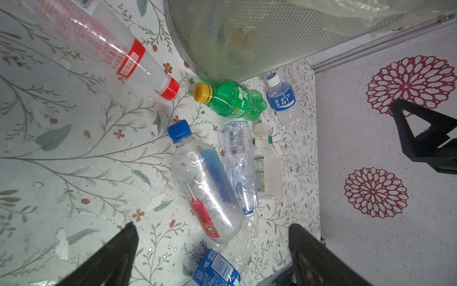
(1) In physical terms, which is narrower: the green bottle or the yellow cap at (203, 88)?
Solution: yellow cap
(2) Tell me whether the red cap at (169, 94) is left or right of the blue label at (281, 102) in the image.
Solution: left
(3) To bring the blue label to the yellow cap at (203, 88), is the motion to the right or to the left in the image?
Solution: left
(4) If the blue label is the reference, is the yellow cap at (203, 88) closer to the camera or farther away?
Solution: closer
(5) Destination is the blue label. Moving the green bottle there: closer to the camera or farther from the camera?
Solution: farther
